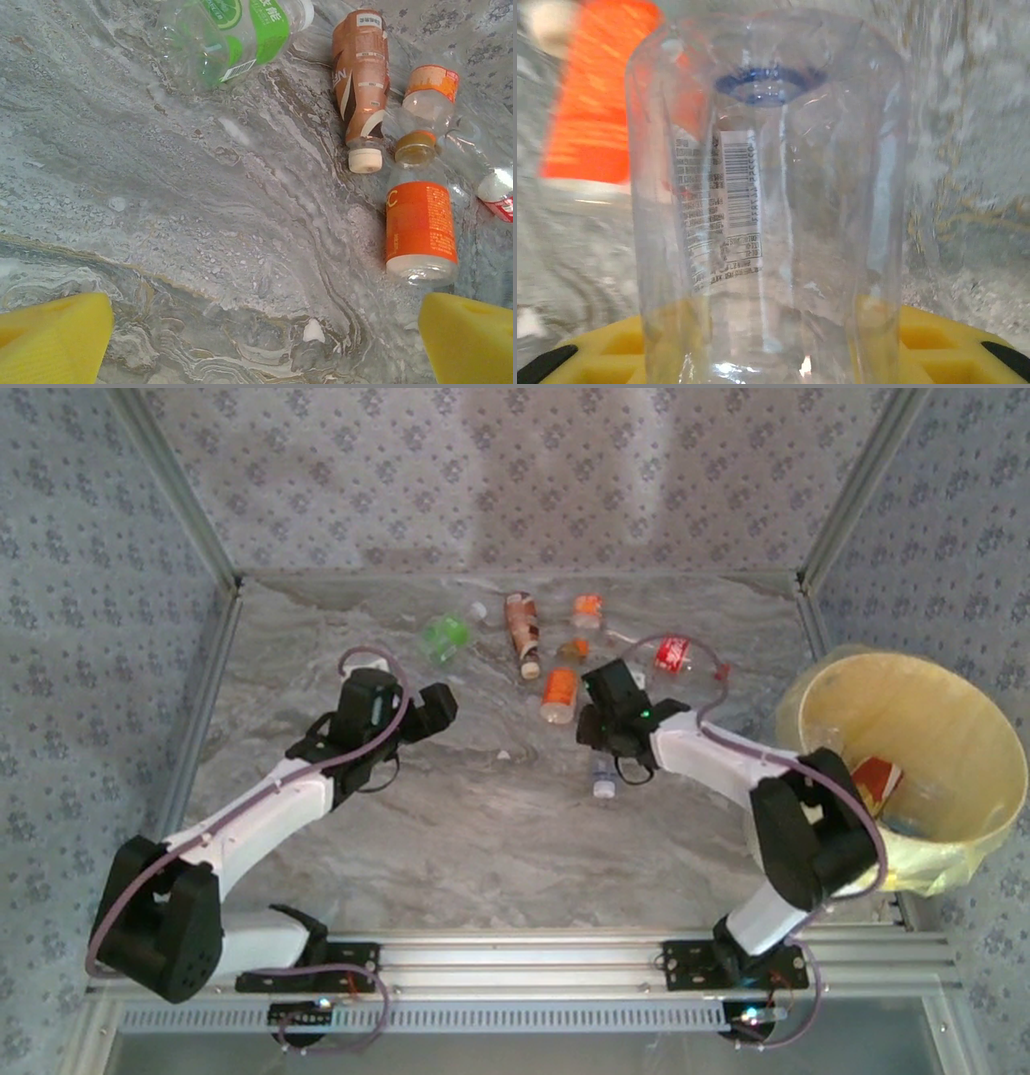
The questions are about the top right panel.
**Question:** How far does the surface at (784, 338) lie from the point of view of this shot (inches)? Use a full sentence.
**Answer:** The surface at (784, 338) lies at roughly 6.1 in from the camera.

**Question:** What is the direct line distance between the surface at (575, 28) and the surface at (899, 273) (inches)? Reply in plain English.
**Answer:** Straight-line distance, the surface at (575, 28) to the surface at (899, 273): 6.8 in.

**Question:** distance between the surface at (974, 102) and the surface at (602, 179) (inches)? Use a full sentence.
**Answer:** The Euclidean distance from the surface at (974, 102) to the surface at (602, 179) measures 6.5 in.

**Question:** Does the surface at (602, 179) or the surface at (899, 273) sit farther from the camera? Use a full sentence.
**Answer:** Of the surface at (602, 179) and the surface at (899, 273), the more distant from the viewpoint is the surface at (899, 273).

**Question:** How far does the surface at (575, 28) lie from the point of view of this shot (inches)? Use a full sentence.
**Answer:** From where the picture was taken, the surface at (575, 28) is about 4.8 in away.

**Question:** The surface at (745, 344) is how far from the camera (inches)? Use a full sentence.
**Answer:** The camera's distance to the surface at (745, 344) comes out to 6.1 in.

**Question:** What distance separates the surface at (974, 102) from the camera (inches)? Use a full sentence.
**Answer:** The surface at (974, 102) lies at roughly 5.8 in from the camera.

